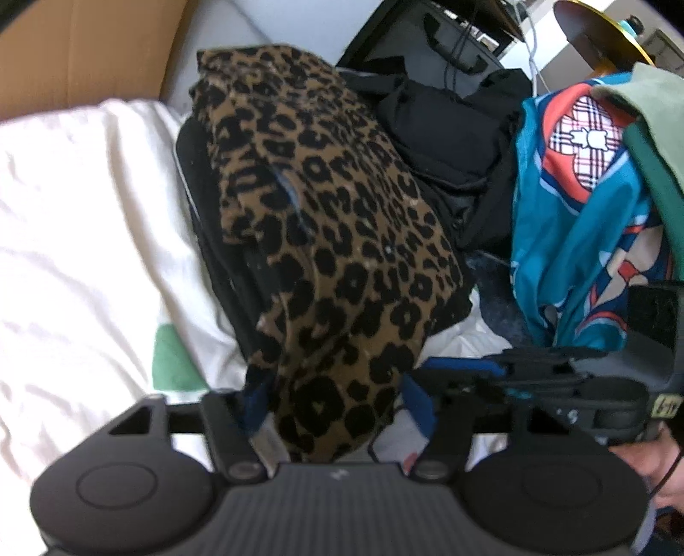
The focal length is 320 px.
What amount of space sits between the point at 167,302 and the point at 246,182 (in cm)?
8.1

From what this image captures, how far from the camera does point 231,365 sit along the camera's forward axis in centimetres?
17.8

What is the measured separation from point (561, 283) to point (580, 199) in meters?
0.106

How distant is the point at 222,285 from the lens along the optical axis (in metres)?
0.186

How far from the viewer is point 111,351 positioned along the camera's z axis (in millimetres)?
138

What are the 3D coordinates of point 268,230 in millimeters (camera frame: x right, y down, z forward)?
(-34, -35, 144)

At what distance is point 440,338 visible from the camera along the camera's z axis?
10.55 inches

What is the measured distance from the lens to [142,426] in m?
0.078

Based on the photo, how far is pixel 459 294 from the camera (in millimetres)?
282

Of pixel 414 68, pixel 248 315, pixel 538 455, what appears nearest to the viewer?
pixel 538 455

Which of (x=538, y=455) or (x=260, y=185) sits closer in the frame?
(x=538, y=455)

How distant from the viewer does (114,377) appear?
13.3 centimetres

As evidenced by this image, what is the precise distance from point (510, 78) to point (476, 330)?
1.528 ft

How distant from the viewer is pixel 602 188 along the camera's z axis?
0.218 m

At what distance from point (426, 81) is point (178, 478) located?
717mm

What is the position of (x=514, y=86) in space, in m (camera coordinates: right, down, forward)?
(0.305, -0.385, 0.395)

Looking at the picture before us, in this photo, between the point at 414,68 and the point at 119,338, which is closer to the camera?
the point at 119,338

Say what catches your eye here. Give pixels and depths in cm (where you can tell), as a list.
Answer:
- brown cardboard box [86, 47]
- teal patterned garment [573, 240]: 26.4 cm
- black garment [445, 141]: 36.5 cm
- leopard-print garment [334, 240]: 16.2 cm
